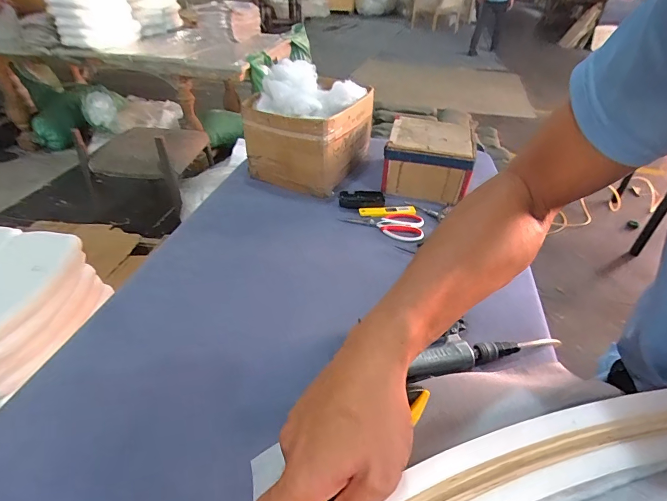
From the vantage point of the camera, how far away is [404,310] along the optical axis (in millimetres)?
255

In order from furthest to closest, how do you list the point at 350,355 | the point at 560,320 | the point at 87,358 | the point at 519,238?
the point at 560,320
the point at 87,358
the point at 519,238
the point at 350,355

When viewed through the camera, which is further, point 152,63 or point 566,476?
point 152,63

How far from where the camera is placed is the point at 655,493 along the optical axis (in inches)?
9.92

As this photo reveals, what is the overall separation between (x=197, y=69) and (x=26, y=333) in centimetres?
184.3

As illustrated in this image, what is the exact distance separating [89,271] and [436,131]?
1.182 metres

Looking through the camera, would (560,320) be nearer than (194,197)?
Yes

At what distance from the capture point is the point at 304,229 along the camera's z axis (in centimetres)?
83.8

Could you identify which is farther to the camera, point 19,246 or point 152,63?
point 152,63

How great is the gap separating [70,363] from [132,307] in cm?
13.1

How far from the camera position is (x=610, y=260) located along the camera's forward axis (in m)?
1.974

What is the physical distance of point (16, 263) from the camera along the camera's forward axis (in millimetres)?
1081

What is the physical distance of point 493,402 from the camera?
13.78 inches

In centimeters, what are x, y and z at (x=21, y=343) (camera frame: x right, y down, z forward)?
(-84.1, 24.9, 100.4)

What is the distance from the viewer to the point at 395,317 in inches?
9.90

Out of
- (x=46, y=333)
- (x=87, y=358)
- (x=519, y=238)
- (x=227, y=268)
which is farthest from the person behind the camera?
(x=46, y=333)

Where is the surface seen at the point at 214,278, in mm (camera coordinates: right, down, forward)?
(-232, 54, 727)

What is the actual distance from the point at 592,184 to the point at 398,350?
20.5 cm

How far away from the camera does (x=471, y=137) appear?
93.9 cm

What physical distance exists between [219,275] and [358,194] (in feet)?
1.278

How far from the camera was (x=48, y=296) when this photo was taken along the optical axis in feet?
3.572

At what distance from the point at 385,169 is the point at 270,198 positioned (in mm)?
299

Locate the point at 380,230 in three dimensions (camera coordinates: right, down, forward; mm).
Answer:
(106, -44, 835)
